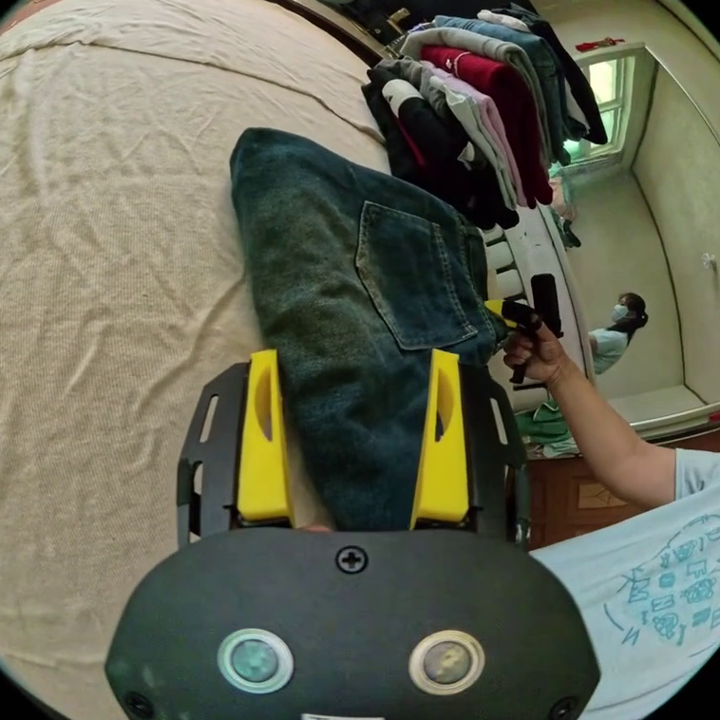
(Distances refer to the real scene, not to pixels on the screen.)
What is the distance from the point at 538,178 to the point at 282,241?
0.47 meters

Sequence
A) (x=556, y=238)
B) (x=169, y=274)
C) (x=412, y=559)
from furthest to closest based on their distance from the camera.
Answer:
(x=556, y=238) → (x=169, y=274) → (x=412, y=559)

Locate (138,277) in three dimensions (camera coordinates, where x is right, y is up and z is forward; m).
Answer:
(-0.117, 0.042, 0.107)

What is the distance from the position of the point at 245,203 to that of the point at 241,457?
0.469 ft

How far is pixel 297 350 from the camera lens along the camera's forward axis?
137mm

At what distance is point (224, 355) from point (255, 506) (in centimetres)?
9.9

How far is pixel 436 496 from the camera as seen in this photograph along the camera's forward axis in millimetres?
67

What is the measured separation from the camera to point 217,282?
14.0cm

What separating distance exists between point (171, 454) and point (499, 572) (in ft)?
0.46

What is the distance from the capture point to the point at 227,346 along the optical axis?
14.0 cm

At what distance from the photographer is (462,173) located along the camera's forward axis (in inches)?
13.07

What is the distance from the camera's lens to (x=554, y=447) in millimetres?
886

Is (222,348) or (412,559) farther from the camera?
(222,348)

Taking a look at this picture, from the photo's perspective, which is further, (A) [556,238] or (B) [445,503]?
(A) [556,238]

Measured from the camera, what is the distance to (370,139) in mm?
318

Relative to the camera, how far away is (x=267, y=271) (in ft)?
0.45

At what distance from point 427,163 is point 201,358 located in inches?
14.34

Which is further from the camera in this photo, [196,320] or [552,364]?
[552,364]

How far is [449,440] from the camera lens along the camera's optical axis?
8.1cm

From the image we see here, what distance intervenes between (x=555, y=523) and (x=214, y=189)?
1.84 m

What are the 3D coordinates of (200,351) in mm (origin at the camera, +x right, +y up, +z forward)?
(-86, 4, 129)

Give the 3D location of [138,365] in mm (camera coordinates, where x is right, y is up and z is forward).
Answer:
(-108, -3, 103)

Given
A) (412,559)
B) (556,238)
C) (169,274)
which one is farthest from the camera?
(556,238)
